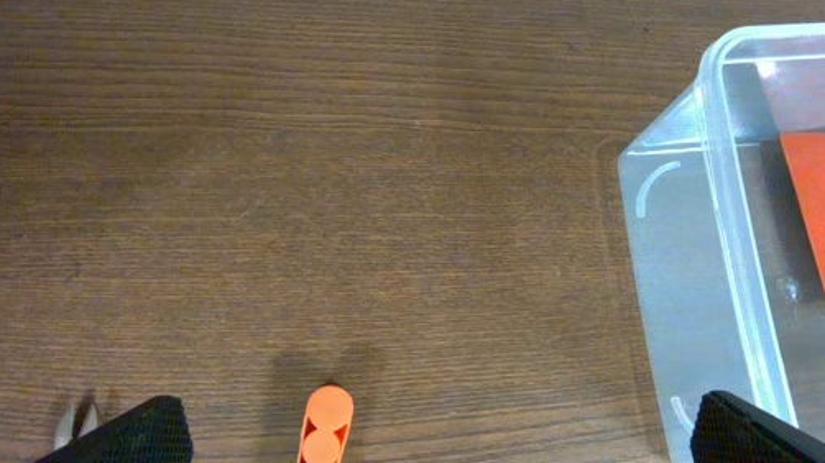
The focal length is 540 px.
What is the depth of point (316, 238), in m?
0.256
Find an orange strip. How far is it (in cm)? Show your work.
Pixel: (329, 407)
Endpoints: (300, 455), (339, 462)
Size in pixels = √((339 − 300)² + (462 − 455)²) = 40 px
Physical size ≈ 1.6 cm
Distance from the camera = focal length × physical size / size in pixels = 540 × 1.6 / 40 = 21.6 cm
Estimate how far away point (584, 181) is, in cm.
27.8
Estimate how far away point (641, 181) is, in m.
0.256
